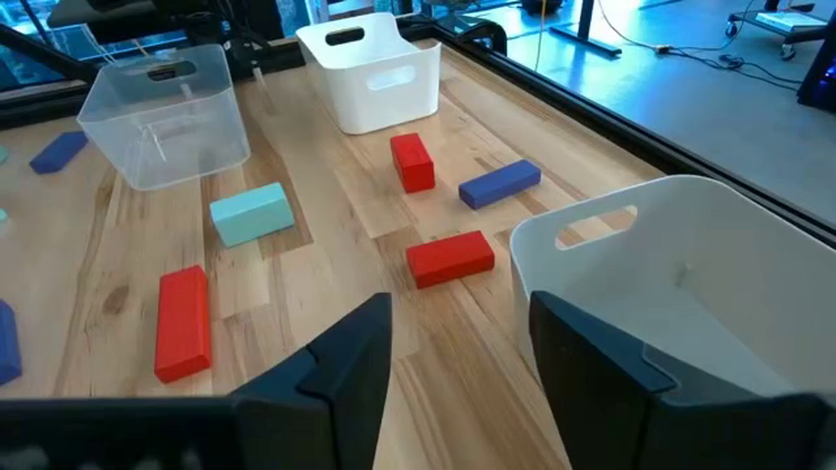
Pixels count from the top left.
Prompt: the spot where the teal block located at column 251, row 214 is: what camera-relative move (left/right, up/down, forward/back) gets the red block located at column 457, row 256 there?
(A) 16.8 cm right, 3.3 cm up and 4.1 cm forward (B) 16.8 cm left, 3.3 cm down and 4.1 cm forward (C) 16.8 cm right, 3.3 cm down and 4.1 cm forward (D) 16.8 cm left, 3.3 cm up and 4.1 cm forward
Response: D

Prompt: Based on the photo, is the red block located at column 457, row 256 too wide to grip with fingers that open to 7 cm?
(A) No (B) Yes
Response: A

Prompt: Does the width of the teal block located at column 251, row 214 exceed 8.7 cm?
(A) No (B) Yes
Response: A

